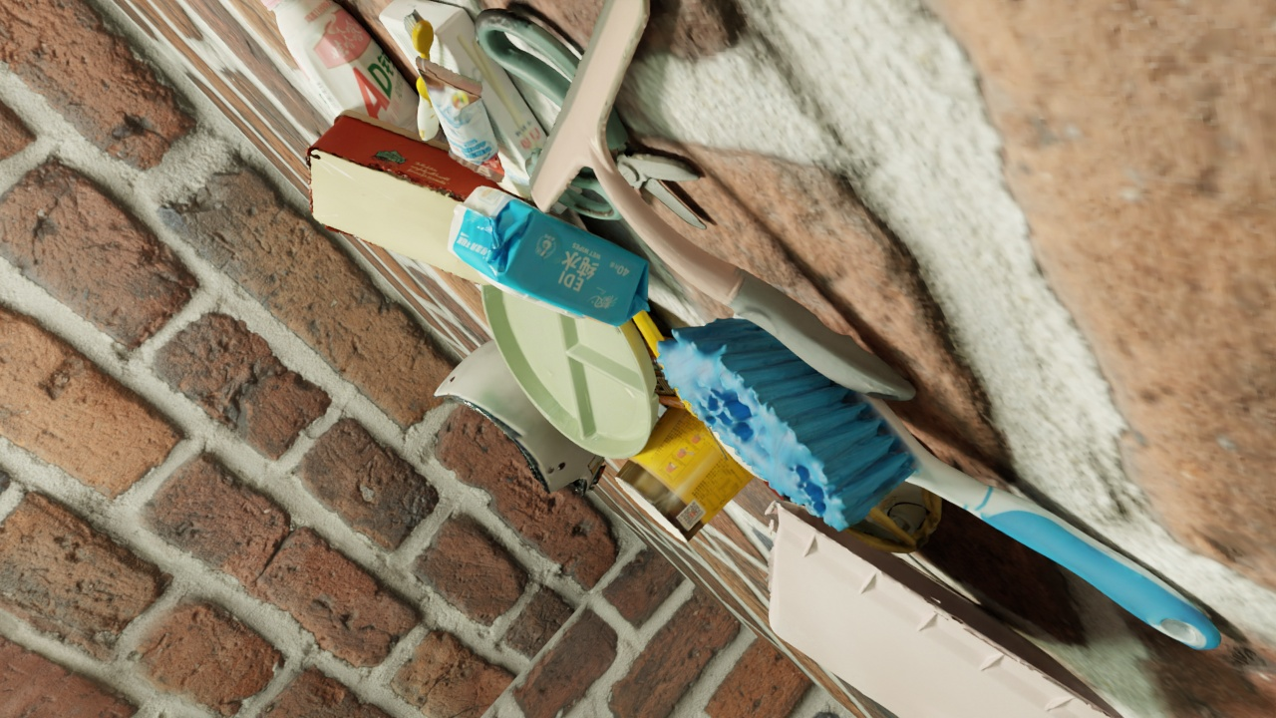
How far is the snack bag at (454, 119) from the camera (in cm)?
58.3
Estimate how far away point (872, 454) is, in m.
0.471
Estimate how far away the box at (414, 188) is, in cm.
73.8
